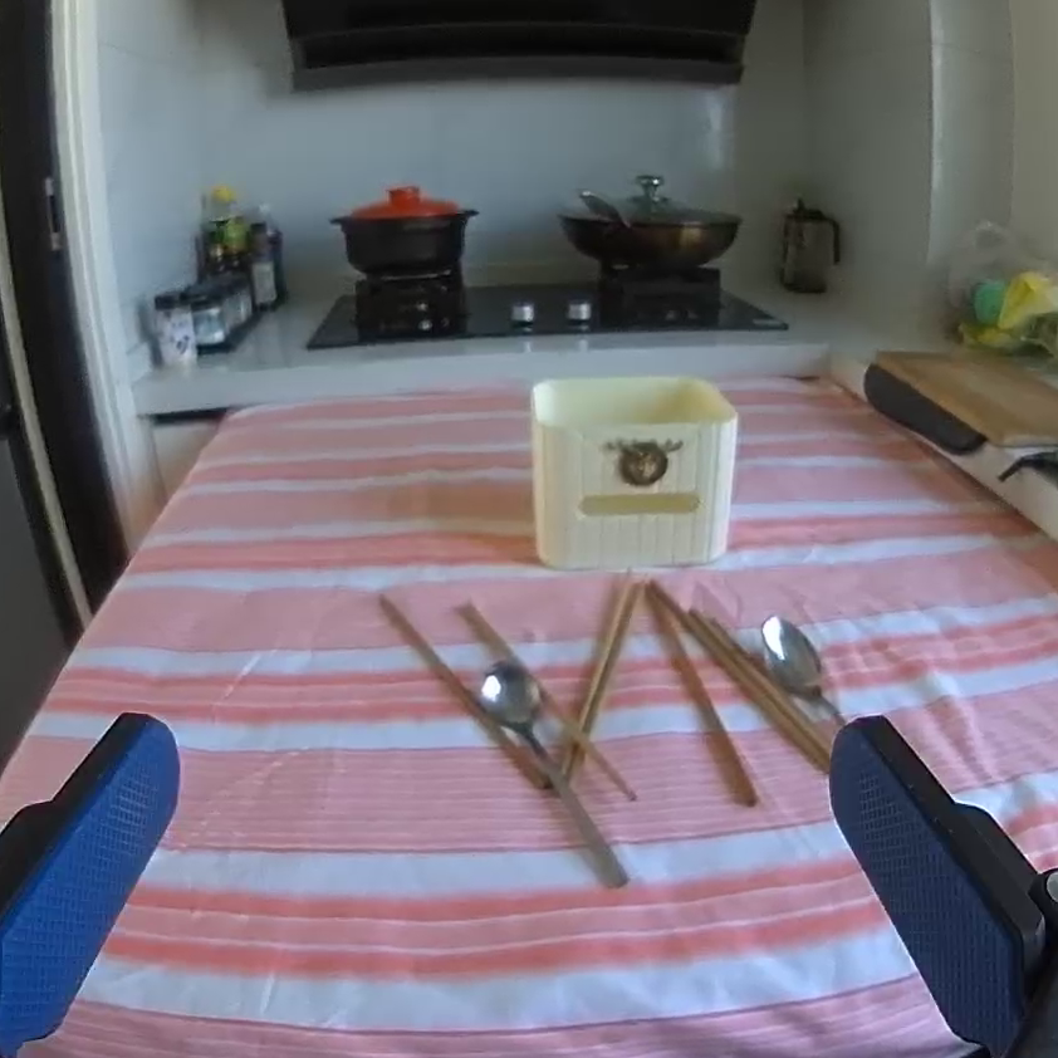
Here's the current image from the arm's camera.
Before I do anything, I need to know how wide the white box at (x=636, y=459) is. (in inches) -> Approx. 6.3 in
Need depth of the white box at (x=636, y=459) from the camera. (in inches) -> Approx. 23.2 in
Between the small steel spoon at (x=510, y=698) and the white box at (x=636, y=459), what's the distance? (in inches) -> Approx. 8.6 in
